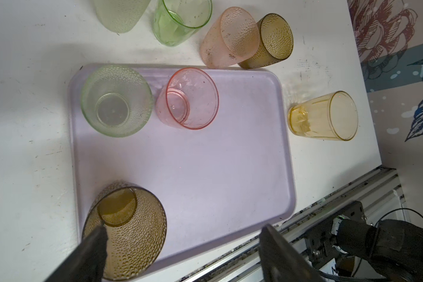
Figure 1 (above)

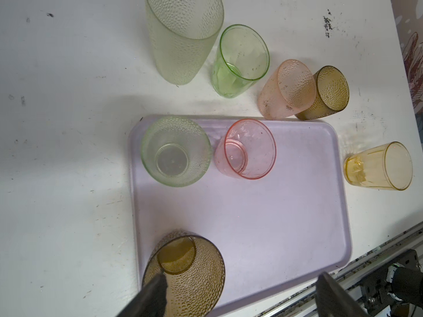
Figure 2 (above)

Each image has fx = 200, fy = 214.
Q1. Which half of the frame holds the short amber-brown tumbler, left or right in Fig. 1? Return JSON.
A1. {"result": "right"}

